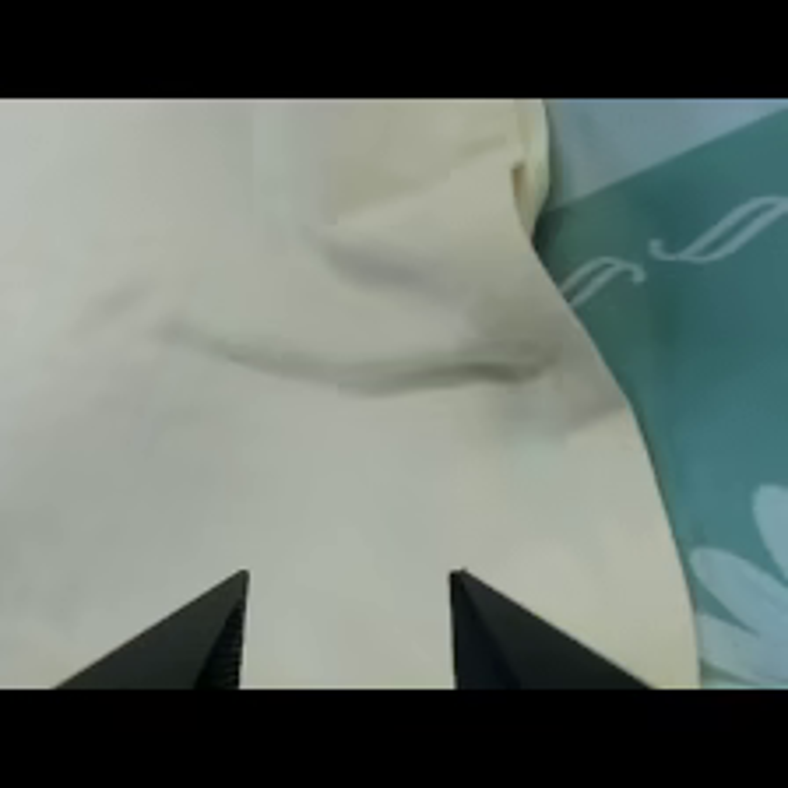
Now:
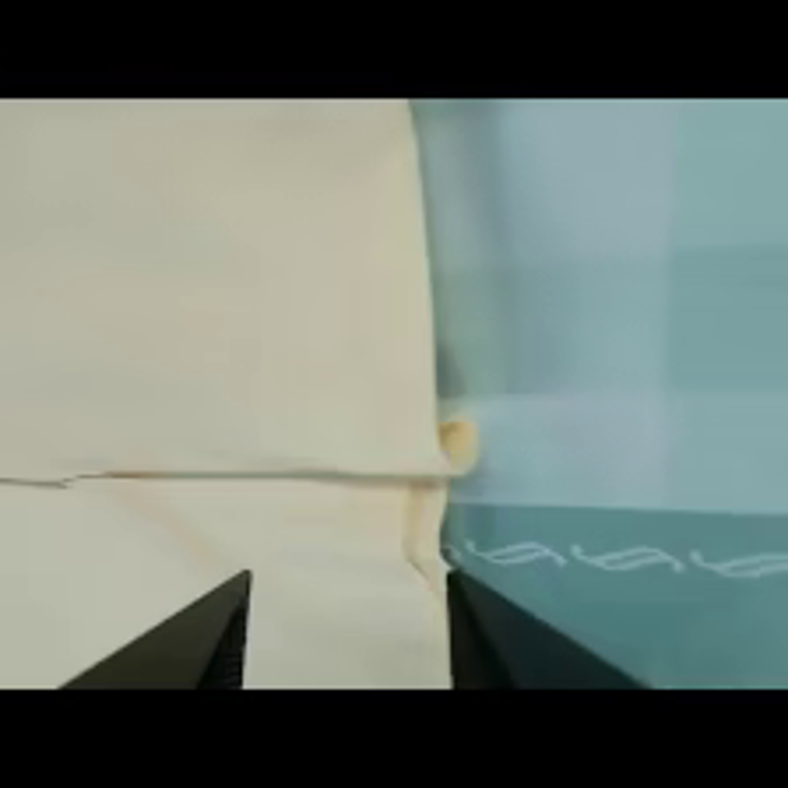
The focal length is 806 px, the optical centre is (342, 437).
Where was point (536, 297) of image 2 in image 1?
out of view
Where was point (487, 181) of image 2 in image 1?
out of view
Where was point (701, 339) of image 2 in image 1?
out of view
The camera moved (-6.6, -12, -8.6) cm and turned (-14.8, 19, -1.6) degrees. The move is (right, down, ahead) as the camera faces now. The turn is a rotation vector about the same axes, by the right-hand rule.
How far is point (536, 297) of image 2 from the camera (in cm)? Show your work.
In image 1: out of view, so can't triangulate
Estimated depth ≈ 23.4 cm
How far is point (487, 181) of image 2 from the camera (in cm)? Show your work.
In image 1: out of view, so can't triangulate
Estimated depth ≈ 22.3 cm
